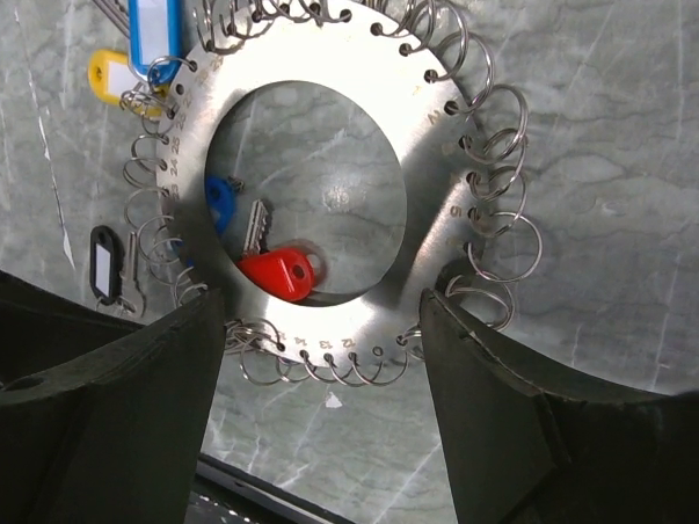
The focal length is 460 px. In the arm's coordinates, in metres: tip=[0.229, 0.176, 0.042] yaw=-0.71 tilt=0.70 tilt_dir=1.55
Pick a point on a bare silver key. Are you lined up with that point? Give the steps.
Bare silver key: at (260, 213)
Where the gripper would land if lowered straight down: (363, 265)
Error right in the image ≈ -0.046 m
Error up in the image ≈ 0.016 m
Image right, in the arm's axes = (cos(yaw), sin(yaw)) = (cos(-0.71), sin(-0.71)) = (0.758, -0.652)
Image up, in the arm's axes = (-sin(yaw), cos(yaw)) = (0.652, 0.758)
Move = error right × image right + error up × image up = -0.046 × (0.758, -0.652) + 0.016 × (0.652, 0.758) = (-0.024, 0.042) m
New position = tip + move = (0.229, 0.176) + (-0.024, 0.042) = (0.205, 0.218) m
Length of the move = √((-0.024)² + 0.042²) = 0.048 m
Lined up (within 0.02 m)? 0.048 ≥ 0.02, so no
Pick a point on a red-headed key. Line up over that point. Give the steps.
Red-headed key: at (283, 271)
Where the gripper would land if lowered straight down: (363, 265)
Error right in the image ≈ -0.031 m
Error up in the image ≈ -0.005 m
Image right, in the arm's axes = (cos(yaw), sin(yaw)) = (cos(-0.71), sin(-0.71)) = (0.758, -0.652)
Image up, in the arm's axes = (-sin(yaw), cos(yaw)) = (0.652, 0.758)
Move = error right × image right + error up × image up = -0.031 × (0.758, -0.652) + (-0.005) × (0.652, 0.758) = (-0.027, 0.016) m
New position = tip + move = (0.229, 0.176) + (-0.027, 0.016) = (0.202, 0.192) m
Length of the move = √((-0.027)² + 0.016²) = 0.031 m
Lined up before the move (within 0.02 m)? 0.031 ≥ 0.02, so no
